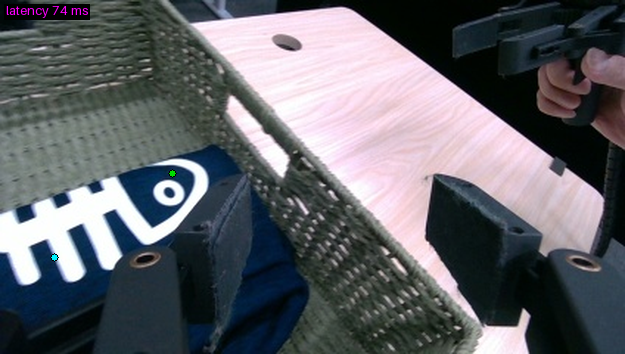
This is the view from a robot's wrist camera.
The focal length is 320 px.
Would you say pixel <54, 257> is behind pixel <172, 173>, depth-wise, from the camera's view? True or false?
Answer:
false
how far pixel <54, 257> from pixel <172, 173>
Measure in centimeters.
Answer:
8.7 cm
